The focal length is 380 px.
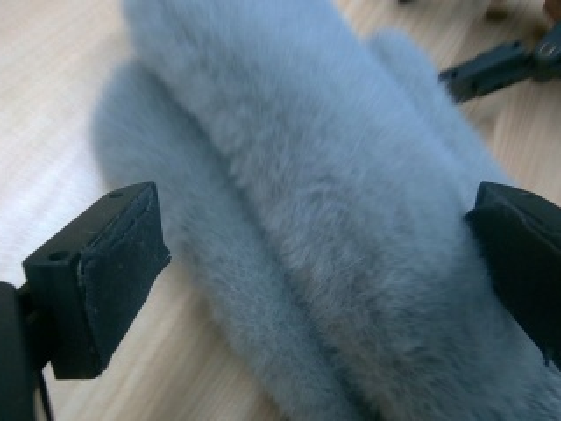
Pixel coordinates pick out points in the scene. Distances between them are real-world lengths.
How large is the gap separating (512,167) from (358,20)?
0.365 ft

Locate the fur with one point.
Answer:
[330, 218]

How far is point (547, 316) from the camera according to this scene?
0.238 ft

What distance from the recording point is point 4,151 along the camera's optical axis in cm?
12.9

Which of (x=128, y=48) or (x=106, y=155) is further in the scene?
(x=128, y=48)

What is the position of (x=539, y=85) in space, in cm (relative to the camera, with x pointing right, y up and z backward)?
(15.3, 7.4, -21.9)

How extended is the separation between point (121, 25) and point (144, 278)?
12.2cm

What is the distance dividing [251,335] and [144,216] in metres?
0.046

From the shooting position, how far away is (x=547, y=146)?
203mm

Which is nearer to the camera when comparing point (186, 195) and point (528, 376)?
point (528, 376)

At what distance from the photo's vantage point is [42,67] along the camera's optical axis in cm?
14.3

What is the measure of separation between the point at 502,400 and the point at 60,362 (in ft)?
0.317

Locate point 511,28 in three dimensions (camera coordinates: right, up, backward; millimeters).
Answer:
(147, 116, -238)

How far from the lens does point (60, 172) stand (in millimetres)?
132

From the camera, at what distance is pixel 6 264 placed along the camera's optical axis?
118 millimetres

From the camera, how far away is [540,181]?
7.57 inches

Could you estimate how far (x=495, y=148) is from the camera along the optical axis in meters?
0.192
